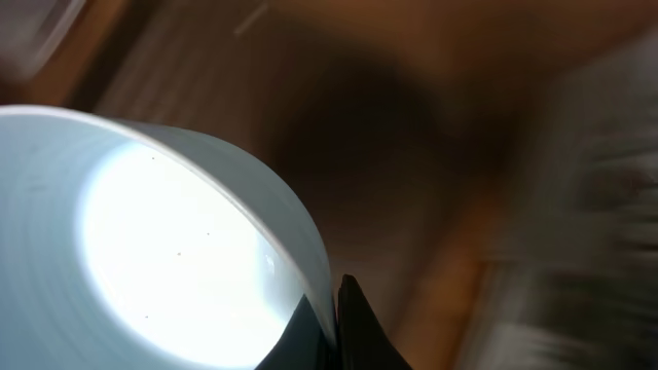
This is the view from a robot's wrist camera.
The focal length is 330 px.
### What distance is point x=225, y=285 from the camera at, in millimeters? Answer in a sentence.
Looking through the camera, point x=225, y=285 is about 133 mm away.

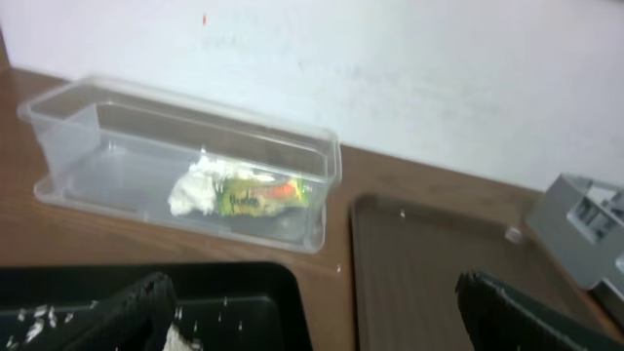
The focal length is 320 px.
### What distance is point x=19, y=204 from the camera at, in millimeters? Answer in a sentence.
Looking through the camera, point x=19, y=204 is about 332 mm away.

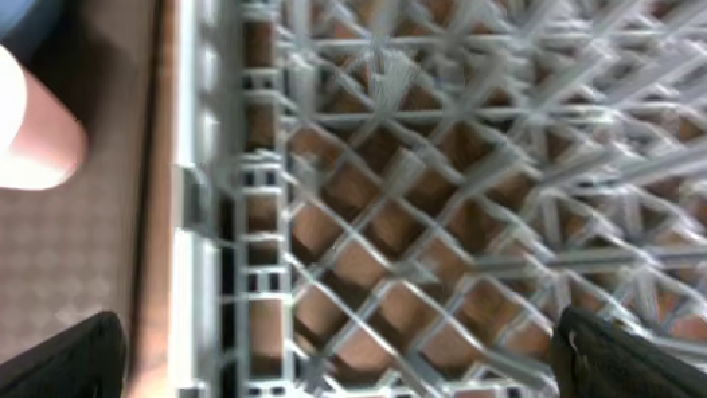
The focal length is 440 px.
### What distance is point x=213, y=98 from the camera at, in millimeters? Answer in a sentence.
Looking through the camera, point x=213, y=98 is about 231 mm away.

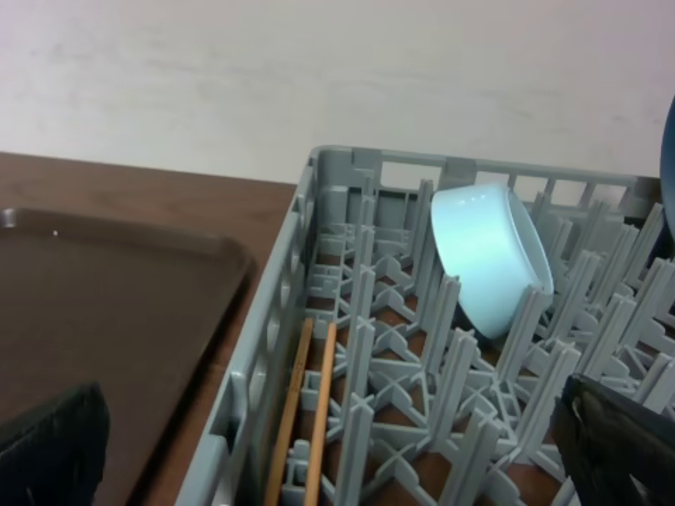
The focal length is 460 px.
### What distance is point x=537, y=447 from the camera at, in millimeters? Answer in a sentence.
Looking through the camera, point x=537, y=447 is about 273 mm away.

